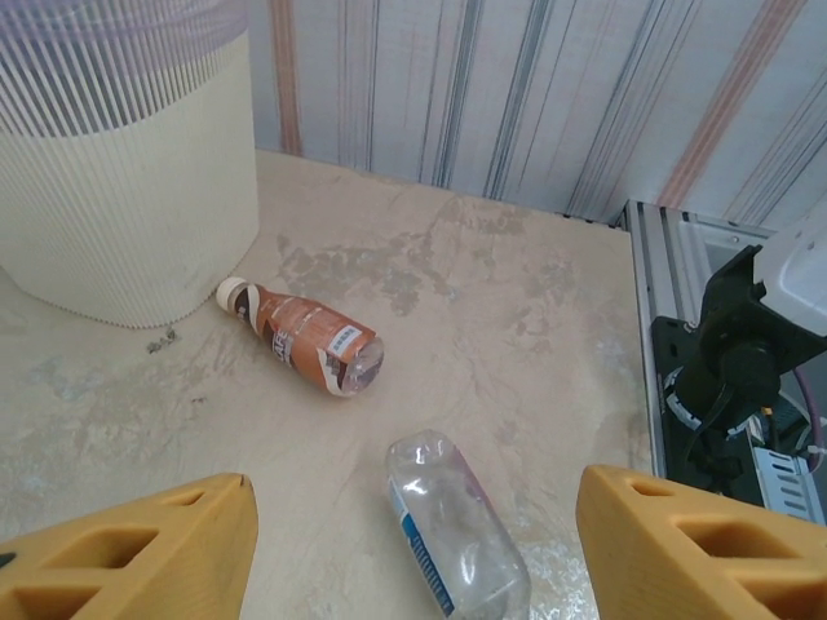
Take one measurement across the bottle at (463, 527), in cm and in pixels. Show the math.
True span ≈ 5.8 cm
Opposite edges: (414, 554), (494, 512)
Span in pixels = √((494 - 414)² + (554 - 512)²) = 90 px
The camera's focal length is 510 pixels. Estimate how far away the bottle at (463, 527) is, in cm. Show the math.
Distance from the camera = focal length × true span / span in pixels = 510 × 5.8 / 90 = 32.9 cm
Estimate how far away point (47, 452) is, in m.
0.370
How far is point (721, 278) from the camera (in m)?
0.378
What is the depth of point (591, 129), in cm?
61.5
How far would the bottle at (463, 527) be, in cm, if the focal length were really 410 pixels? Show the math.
Distance from the camera = focal length × true span / span in pixels = 410 × 5.8 / 90 = 26.4 cm
